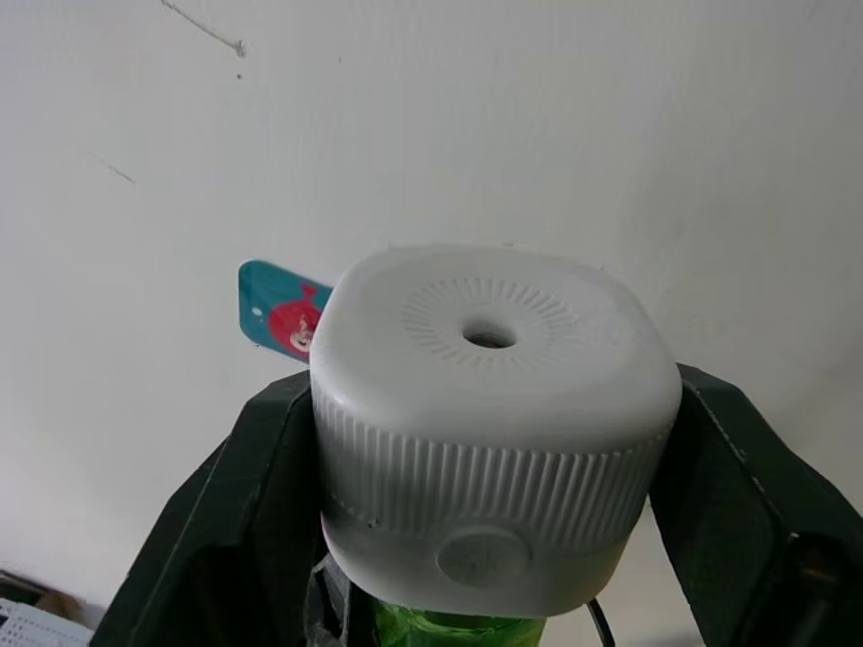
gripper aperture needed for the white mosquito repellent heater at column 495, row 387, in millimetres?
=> 48 mm
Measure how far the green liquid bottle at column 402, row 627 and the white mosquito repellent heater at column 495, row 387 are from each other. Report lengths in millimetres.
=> 56 mm
